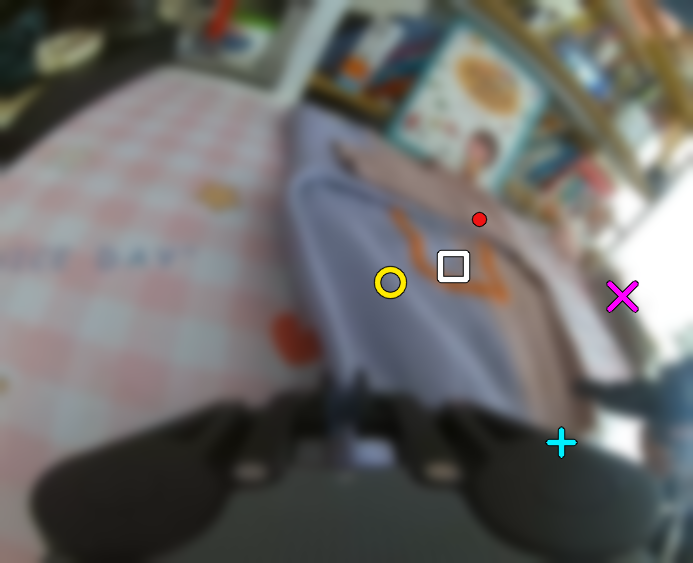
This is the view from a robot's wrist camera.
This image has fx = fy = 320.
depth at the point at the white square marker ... 30.4 cm
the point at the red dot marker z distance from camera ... 38.9 cm
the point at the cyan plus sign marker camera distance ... 6.1 cm
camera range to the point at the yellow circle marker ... 21.0 cm
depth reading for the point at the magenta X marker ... 55.6 cm
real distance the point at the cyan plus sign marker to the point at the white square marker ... 25.7 cm
